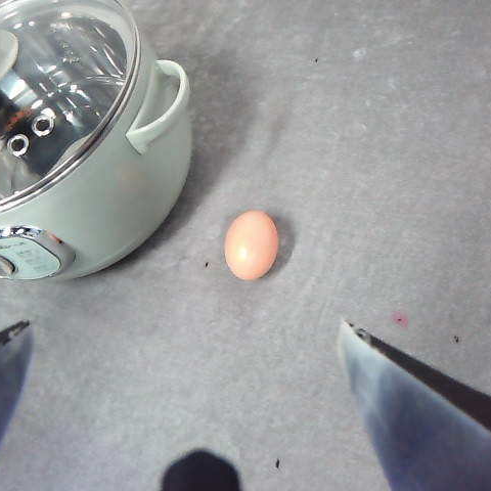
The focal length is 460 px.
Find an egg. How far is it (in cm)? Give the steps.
Pixel: (252, 243)
Opposite edges: (251, 210), (251, 280)
Size in the image = 280 - 210 = 70 px
Real size ≈ 5.7 cm
Depth = focal length * real size / size in the image = 460 * 5.7 / 70 = 37.5 cm
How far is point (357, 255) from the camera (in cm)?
36.0
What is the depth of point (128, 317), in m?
0.404
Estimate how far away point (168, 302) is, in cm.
39.8
